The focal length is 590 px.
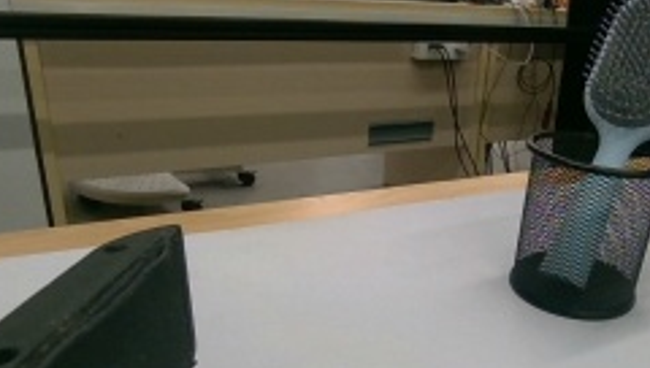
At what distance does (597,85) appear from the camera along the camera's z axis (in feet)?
1.210

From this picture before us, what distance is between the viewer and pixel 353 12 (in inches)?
58.74

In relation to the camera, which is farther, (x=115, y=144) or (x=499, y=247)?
(x=115, y=144)

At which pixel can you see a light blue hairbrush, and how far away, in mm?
(648, 55), 356 mm

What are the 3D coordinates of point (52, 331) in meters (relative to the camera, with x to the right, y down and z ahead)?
(-0.028, 0.016, 0.065)

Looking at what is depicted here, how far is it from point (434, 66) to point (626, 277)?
135.0 cm

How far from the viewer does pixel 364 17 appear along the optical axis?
4.944 feet

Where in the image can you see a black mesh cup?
(591,223)

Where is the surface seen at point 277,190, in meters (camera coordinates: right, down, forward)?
(-0.169, 0.027, 2.239)

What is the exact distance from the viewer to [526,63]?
169.5 centimetres

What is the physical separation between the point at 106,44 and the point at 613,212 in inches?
48.76

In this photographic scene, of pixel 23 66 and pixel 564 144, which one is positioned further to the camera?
pixel 23 66

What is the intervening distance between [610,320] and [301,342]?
0.188m

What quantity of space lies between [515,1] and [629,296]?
1691 mm

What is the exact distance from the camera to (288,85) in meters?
1.521

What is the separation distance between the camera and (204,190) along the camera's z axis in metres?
2.217

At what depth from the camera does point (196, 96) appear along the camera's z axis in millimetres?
1452

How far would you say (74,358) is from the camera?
0.214 ft

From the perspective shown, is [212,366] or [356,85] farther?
[356,85]
